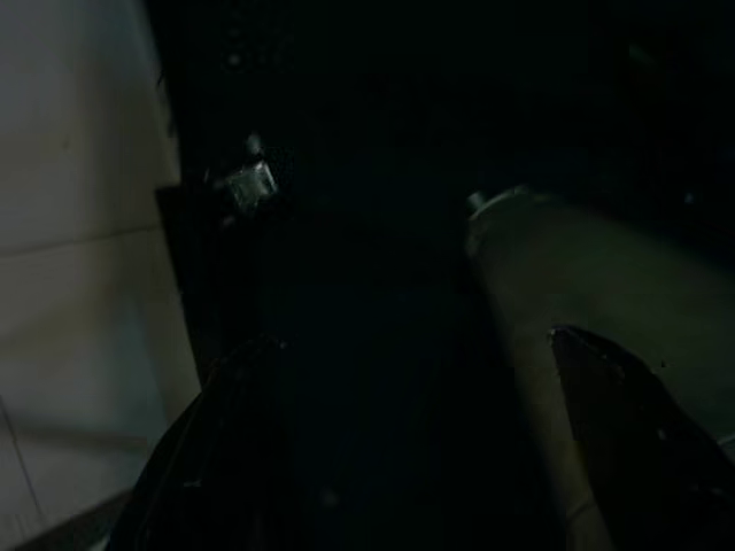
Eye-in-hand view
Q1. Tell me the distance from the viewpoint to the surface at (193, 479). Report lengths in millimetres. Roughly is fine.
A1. 69 mm

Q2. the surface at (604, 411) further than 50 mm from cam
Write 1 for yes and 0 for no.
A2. 1

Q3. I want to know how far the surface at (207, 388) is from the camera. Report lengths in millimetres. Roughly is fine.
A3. 86 mm

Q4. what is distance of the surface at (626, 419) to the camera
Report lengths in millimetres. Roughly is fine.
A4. 82 mm

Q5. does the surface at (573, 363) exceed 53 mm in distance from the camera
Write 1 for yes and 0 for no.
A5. 1

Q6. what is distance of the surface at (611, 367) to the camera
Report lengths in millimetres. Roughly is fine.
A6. 88 mm

